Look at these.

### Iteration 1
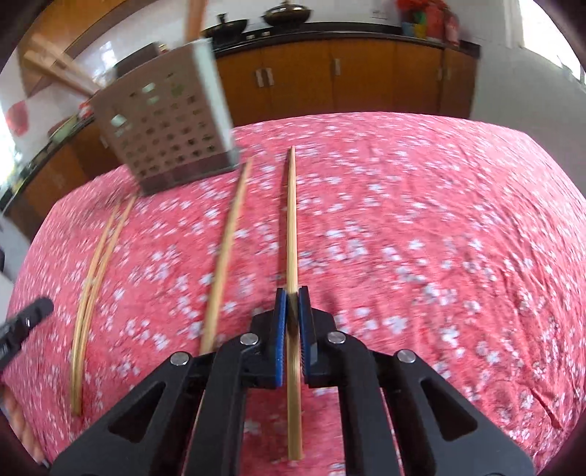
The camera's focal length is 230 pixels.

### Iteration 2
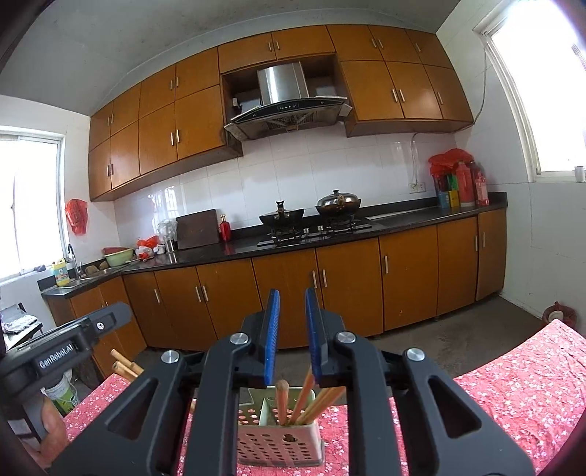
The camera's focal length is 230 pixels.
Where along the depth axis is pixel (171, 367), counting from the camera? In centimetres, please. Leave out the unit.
6
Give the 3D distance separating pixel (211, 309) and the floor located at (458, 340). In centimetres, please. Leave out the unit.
162
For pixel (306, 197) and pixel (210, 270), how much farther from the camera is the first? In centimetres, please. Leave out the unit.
46
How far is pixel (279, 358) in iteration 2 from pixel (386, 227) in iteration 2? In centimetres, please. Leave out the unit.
107
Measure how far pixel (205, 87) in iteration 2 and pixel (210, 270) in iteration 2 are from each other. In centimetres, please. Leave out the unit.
135
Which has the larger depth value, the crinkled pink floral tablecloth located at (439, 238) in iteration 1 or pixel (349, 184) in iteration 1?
pixel (349, 184) in iteration 1
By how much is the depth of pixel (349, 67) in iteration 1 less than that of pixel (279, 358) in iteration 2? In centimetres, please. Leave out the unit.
37
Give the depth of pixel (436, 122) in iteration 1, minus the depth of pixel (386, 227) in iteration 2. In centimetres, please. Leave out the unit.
-98
